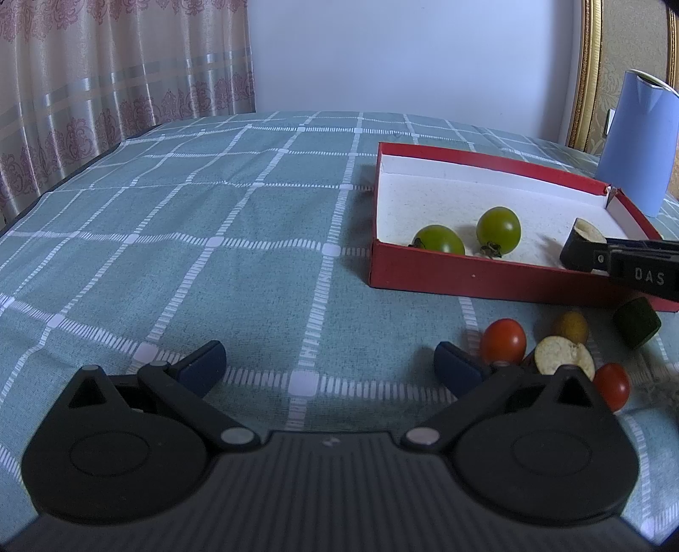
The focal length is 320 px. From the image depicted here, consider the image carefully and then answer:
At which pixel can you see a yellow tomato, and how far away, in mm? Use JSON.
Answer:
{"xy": [570, 326], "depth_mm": 137}

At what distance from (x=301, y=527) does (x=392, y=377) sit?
113 mm

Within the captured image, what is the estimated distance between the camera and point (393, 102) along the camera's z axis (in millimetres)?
1008

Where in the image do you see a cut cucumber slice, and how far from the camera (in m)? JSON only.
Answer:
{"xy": [562, 356], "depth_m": 0.115}

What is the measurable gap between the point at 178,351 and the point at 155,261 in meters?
0.094

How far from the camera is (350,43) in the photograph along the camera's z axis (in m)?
0.920

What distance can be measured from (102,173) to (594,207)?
2.302ft

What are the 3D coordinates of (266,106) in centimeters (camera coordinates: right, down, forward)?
(-27.2, -68.1, 119.1)

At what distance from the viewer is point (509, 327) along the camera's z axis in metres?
0.136

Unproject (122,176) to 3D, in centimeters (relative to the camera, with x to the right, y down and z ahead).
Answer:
(-29.3, -13.0, 36.3)

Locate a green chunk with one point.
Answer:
(636, 322)

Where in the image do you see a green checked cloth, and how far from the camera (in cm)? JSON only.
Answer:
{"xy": [191, 238], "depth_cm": 23.5}

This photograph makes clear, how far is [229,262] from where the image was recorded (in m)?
0.212

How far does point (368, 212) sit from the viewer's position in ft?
0.868

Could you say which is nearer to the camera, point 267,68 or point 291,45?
point 291,45

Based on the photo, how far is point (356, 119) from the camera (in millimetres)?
532

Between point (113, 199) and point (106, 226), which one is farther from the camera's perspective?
point (113, 199)

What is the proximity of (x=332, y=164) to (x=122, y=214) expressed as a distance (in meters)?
0.239

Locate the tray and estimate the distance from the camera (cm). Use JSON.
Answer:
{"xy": [467, 278], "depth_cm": 17.4}

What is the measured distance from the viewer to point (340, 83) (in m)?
1.030

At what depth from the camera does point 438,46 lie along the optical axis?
0.819 meters

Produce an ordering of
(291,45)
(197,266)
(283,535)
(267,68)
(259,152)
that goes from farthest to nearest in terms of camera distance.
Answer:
(267,68) → (291,45) → (259,152) → (197,266) → (283,535)
